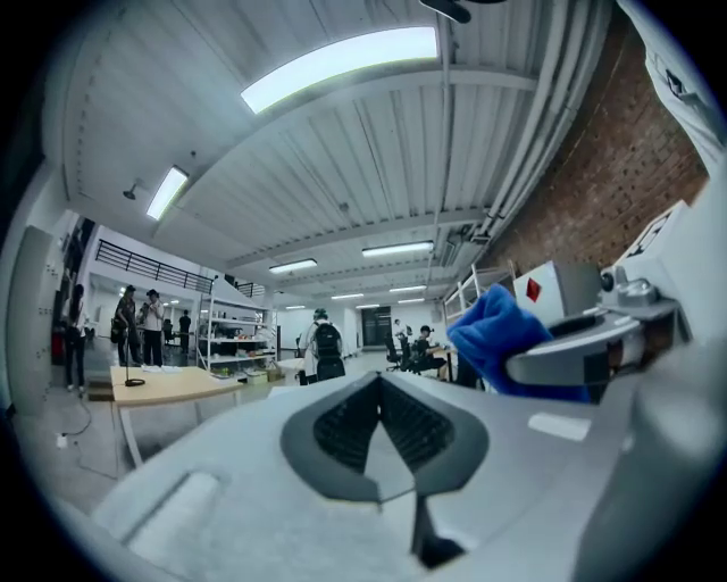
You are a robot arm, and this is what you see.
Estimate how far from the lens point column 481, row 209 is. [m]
2.20
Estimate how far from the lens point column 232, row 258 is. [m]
3.31
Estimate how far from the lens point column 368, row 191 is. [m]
1.97
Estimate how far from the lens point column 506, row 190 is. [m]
1.36
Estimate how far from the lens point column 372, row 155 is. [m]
1.46
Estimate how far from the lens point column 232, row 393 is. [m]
1.00
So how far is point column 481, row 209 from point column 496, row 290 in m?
2.89
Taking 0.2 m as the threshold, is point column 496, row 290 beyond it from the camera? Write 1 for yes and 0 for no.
0
